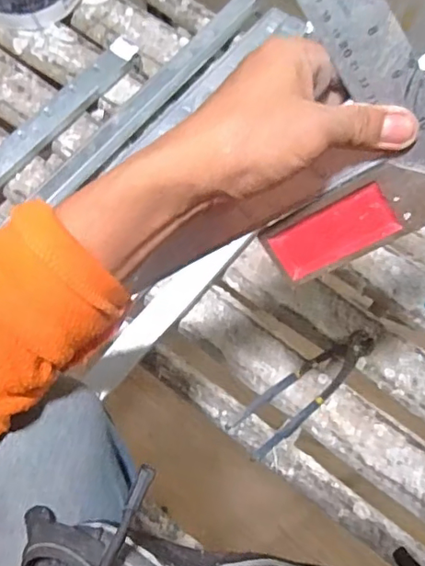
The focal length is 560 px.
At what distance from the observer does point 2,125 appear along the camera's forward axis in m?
0.827

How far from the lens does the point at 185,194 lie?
282mm

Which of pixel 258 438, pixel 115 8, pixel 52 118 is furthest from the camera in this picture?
pixel 115 8

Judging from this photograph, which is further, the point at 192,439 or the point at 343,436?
the point at 192,439

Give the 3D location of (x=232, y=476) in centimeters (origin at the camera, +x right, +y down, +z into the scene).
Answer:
(8.2, 80.8, 233.4)

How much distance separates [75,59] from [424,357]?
67.0 cm

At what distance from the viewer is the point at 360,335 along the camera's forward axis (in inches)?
28.35

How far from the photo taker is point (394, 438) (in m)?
0.697

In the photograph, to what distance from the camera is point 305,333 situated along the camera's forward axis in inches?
29.07

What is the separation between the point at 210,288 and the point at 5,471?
0.469m

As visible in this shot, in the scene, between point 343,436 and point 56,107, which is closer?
point 343,436

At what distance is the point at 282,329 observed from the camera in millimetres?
743

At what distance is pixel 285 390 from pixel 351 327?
4.77 inches

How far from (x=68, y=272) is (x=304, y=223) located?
150 mm

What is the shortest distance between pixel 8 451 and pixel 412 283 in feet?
1.970

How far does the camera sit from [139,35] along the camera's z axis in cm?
88.0

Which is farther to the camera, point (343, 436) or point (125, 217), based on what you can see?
point (343, 436)

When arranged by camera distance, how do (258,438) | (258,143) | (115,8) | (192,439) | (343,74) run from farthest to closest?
(192,439) > (115,8) > (258,438) > (343,74) > (258,143)

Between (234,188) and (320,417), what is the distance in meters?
0.493

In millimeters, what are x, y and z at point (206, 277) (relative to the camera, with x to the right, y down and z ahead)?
(-8, -7, 731)

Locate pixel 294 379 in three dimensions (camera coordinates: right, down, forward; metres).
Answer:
(0.104, 0.123, 0.710)

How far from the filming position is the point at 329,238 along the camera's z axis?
0.342 meters

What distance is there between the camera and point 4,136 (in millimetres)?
816
